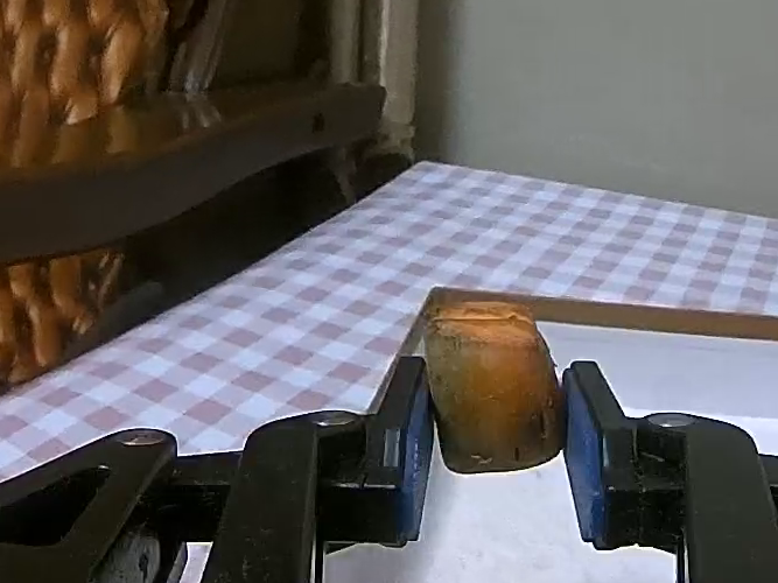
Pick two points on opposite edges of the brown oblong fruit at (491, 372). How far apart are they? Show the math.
True span ~ 2.9 cm
Endpoints: (480, 301), (508, 470)
Span in the image = sqrt((508 - 480)**2 + (470 - 301)**2) = 171 px
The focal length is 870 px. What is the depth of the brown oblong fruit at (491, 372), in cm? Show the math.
Depth = focal length * true span / span in the image = 870 * 2.9 / 171 = 14.8 cm
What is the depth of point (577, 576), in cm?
24.5
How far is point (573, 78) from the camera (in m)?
0.69
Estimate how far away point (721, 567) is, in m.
0.07
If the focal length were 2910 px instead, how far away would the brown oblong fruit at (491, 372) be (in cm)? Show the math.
Depth = focal length * true span / span in the image = 2910 * 2.9 / 171 = 49.4 cm
